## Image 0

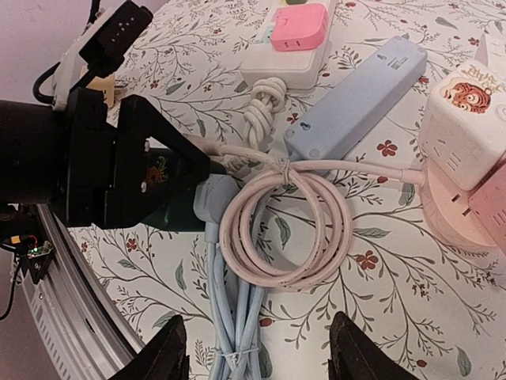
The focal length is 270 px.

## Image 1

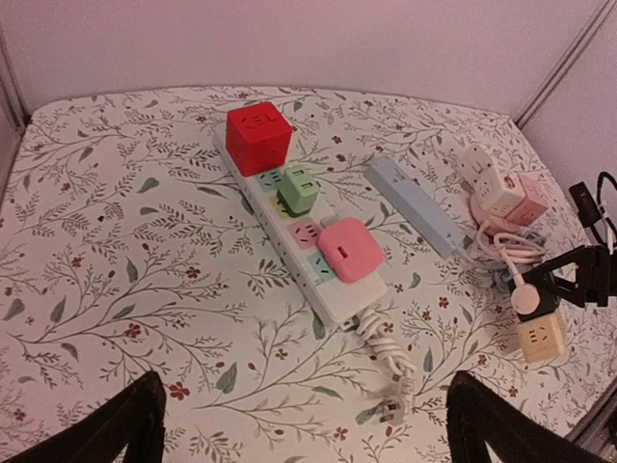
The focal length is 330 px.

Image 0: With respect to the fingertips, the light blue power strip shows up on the right side of the frame.
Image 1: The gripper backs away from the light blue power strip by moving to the left.
